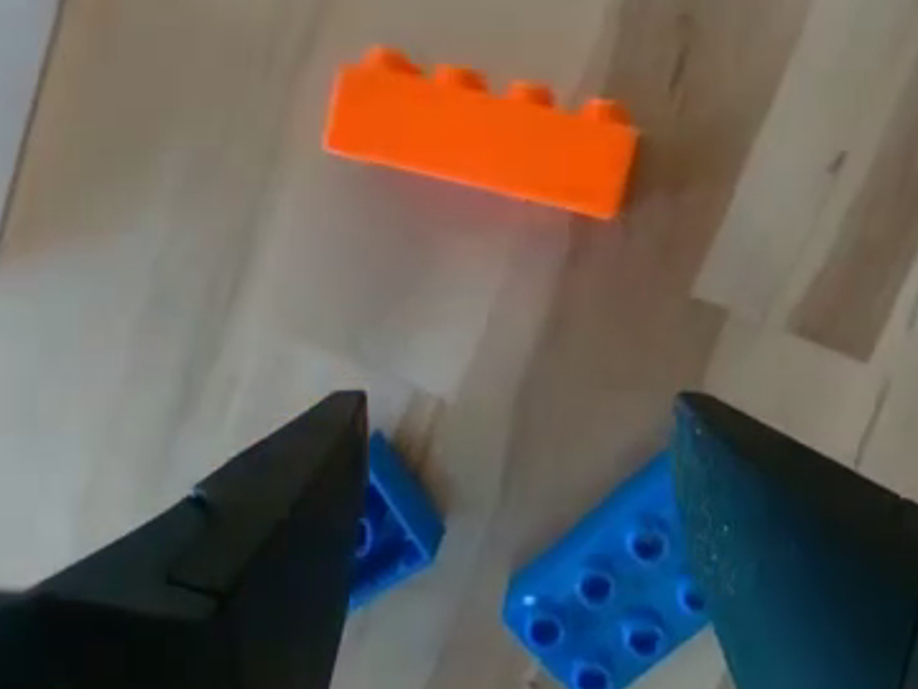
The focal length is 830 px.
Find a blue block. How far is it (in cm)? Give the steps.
Position in the image: (608, 603)
Endpoints: (575, 527), (678, 647)
Span in pixels = sqrt((678 - 575)^2 + (647 - 527)^2) = 158 px
Physical span: about 3.5 cm
Depth = focal length * physical span / span in pixels = 830 * 3.5 / 158 = 18.4 cm
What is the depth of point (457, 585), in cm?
21.8
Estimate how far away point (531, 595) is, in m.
0.200
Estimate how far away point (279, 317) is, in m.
0.217
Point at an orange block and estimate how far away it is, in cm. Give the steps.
Position in the image: (539, 154)
Endpoints: (332, 95), (630, 166)
Span in pixels = sqrt((630 - 332)^2 + (166 - 95)^2) = 306 px
Physical span: about 6.5 cm
Depth = focal length * physical span / span in pixels = 830 * 6.5 / 306 = 17.6 cm
